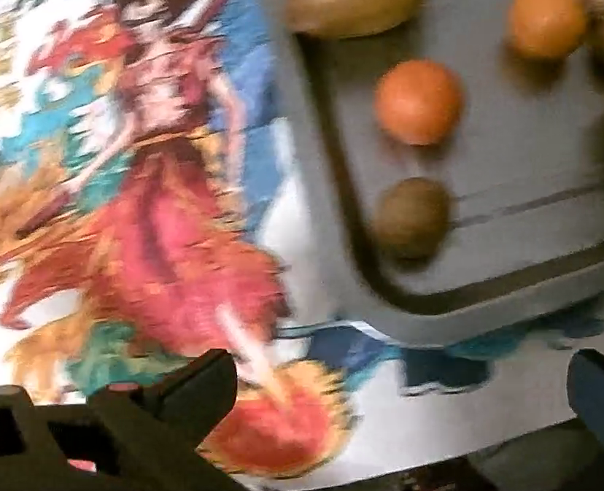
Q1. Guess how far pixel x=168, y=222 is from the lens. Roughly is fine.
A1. 214 millimetres

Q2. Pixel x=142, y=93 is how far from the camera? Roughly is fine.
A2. 232 millimetres

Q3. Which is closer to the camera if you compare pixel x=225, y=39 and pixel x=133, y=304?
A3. pixel x=133, y=304

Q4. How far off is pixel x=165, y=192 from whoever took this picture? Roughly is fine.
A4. 218 millimetres

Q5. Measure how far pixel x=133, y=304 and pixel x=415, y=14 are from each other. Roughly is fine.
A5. 164 millimetres

